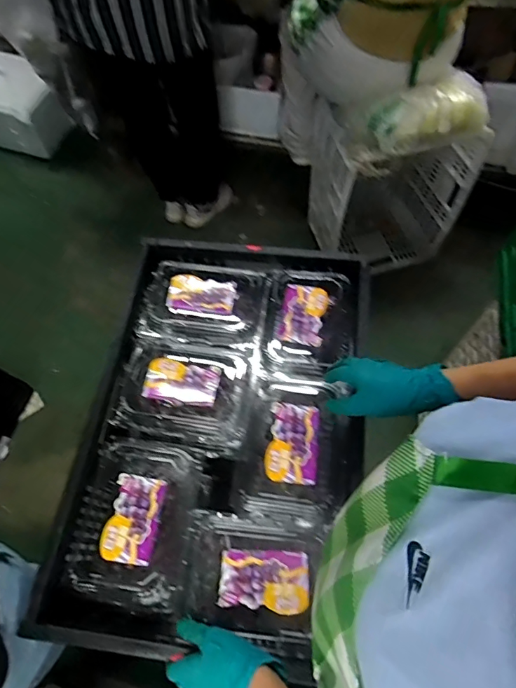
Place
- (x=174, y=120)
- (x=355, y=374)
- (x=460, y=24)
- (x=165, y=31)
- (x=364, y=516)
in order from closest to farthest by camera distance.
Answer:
(x=364, y=516) → (x=355, y=374) → (x=460, y=24) → (x=165, y=31) → (x=174, y=120)

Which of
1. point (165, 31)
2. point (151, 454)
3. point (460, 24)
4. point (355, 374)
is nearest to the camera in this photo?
point (355, 374)

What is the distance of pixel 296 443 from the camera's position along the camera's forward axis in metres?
0.615

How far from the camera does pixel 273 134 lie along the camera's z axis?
1.990m

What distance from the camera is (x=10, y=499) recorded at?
1529 millimetres

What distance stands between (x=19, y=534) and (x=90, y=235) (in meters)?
1.199

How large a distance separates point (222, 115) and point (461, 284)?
129.2cm

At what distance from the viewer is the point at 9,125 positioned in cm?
227.5

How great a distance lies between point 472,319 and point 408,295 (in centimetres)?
29.5

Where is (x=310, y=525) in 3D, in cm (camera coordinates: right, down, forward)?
(7.0, 24.3, 59.0)

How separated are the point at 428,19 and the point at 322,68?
0.307 m

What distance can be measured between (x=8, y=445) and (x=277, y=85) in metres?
1.786

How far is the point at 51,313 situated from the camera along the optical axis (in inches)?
69.57

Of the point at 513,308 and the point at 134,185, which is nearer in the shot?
the point at 513,308

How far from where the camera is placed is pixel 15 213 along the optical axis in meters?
2.243

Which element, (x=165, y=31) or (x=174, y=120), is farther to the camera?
(x=174, y=120)

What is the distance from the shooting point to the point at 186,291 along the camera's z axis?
0.742 m

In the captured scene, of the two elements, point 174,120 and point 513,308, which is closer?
point 513,308

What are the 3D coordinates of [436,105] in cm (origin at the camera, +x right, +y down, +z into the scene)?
(49.7, -66.5, 122.7)

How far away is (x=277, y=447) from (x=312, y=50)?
46.07 inches

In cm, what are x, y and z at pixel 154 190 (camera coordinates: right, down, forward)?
(-48.2, -71.4, 205.3)

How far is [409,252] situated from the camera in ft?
6.585

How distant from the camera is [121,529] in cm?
58.1
